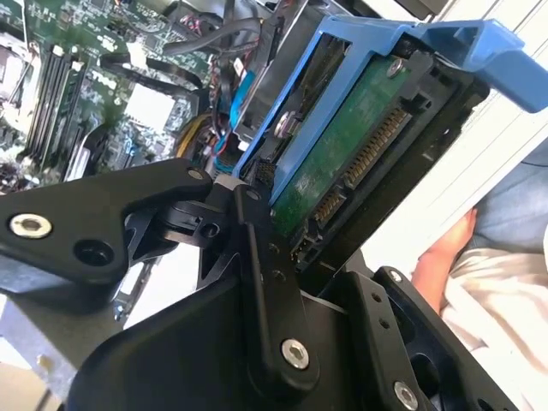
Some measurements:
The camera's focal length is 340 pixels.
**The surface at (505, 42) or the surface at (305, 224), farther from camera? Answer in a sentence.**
The surface at (305, 224) sits farther back.

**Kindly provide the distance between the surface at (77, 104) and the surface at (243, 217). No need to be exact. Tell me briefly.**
Straight line: 15 inches.

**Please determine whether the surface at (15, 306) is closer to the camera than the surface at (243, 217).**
Yes.

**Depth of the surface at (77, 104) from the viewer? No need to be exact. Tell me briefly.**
15 inches, roughly.

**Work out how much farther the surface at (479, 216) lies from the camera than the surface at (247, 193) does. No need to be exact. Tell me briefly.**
Roughly 26 inches farther from the camera.

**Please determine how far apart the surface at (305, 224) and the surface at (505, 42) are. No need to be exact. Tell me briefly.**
About 3 inches, straight-line.

